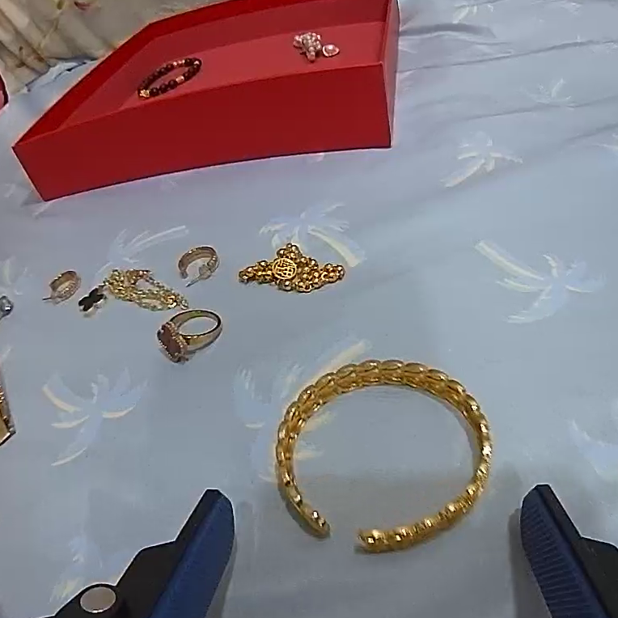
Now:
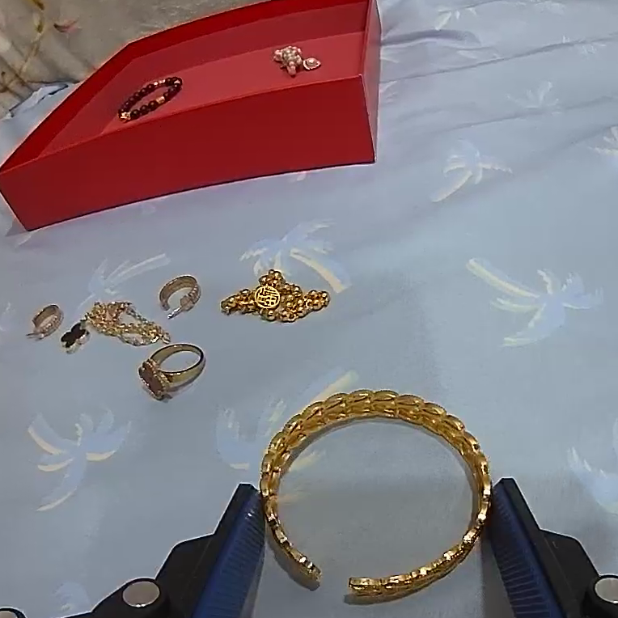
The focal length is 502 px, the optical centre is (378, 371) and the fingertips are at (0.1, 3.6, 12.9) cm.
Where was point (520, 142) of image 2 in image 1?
[531, 135]
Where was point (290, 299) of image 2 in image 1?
[306, 272]
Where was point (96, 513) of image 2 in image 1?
[110, 469]
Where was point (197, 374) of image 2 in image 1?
[214, 339]
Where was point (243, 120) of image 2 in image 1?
[265, 100]
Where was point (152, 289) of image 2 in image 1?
[171, 258]
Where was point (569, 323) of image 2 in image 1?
[572, 305]
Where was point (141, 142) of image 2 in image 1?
[161, 119]
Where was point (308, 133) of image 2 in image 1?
[326, 117]
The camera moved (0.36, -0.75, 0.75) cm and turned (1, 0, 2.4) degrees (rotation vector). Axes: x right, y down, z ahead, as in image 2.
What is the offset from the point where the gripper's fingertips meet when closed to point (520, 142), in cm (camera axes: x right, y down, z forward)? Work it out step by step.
In image 1: (531, 135)
Lens distortion: too large to triangulate
Depth ≈ 23.8 cm
Right of the camera ≈ 7.5 cm
Down from the camera ≈ -12.1 cm
Offset = (right, down, depth) − fingertips = (7.5, -12.1, 23.8) − (0.1, 3.6, 12.9) = (7.4, -15.7, 10.9) cm
Is that point where the fingertips would close? no
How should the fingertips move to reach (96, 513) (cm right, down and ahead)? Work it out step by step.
In image 1: (110, 469)
Lens distortion: too large to triangulate
Depth ≈ 13.7 cm
Right of the camera ≈ -9.0 cm
Down from the camera ≈ 4.5 cm
Offset = (right, down, depth) − fingertips = (-9.0, 4.5, 13.7) − (0.1, 3.6, 12.9) = (-9.1, 0.9, 0.8) cm
Is that point where the fingertips would close? no
